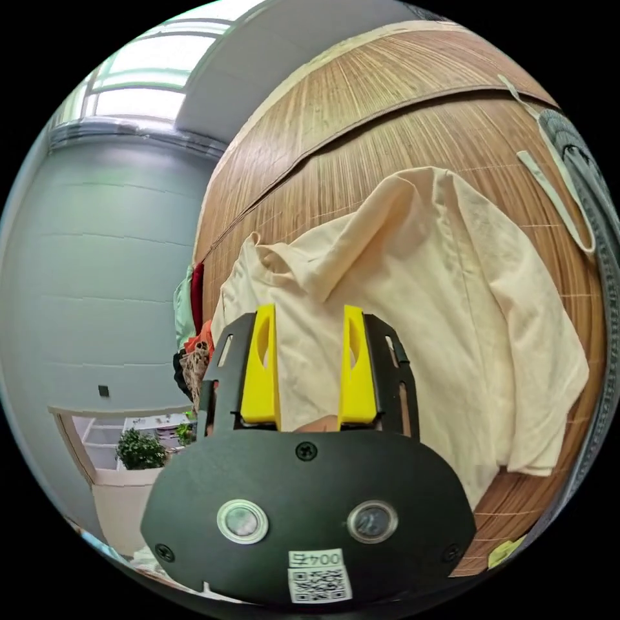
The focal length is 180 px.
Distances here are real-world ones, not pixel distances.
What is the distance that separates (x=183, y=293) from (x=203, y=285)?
0.166 meters

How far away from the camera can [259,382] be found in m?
0.071

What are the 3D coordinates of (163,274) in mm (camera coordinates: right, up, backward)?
(-1304, 363, -1258)

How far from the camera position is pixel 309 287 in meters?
0.202

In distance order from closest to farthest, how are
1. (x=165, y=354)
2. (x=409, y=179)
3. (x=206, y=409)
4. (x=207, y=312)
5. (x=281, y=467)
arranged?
(x=281, y=467)
(x=206, y=409)
(x=409, y=179)
(x=207, y=312)
(x=165, y=354)

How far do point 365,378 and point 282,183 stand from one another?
39.1cm

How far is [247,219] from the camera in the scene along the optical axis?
0.418 meters

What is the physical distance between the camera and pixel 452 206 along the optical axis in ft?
0.372

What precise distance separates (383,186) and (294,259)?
137 millimetres

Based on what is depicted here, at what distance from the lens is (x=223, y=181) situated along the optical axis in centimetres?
72.6

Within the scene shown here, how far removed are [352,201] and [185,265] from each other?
5.725 ft

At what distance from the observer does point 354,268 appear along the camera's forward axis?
19.0 centimetres

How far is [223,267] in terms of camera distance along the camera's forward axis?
52.4 cm

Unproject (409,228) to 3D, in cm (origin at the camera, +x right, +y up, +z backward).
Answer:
(9.4, 8.3, -14.7)

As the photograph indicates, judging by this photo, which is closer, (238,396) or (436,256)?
(238,396)

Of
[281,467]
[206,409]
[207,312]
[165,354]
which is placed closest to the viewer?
[281,467]

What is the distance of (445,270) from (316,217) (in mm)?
185

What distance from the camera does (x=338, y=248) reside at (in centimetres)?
17.1

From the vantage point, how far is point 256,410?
61 mm

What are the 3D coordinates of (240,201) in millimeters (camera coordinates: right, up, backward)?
(-221, 353, -475)

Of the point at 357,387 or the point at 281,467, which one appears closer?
the point at 281,467

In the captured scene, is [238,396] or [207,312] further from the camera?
[207,312]

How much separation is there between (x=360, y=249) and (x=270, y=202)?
0.280 metres
